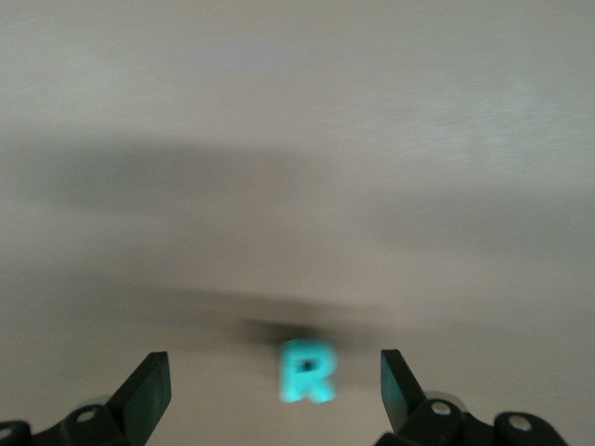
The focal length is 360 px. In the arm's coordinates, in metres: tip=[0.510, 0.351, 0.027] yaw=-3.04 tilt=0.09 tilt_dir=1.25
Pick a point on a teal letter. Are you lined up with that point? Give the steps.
Teal letter: pixel (309, 361)
Spot straight below the gripper: (281, 322)
Gap right in the picture ≈ 0.015 m
Gap up in the picture ≈ -0.021 m
Picture right, in the arm's axes = (cos(yaw), sin(yaw)) = (cos(-3.04), sin(-3.04)) = (-0.995, -0.101)
Picture up, in the arm's axes = (-sin(yaw), cos(yaw)) = (0.101, -0.995)
Move = gap right * picture right + gap up * picture up = 0.015 * (-0.995, -0.101) + (-0.021) * (0.101, -0.995) = (-0.017, 0.019) m
Target = tip + move = (0.510, 0.351) + (-0.017, 0.019) = (0.493, 0.370) m
Distance to move = sqrt((-0.017)^2 + 0.019^2) = 0.025 m
Lined up (within 0.02 m)? 0.025 >= 0.02, so no
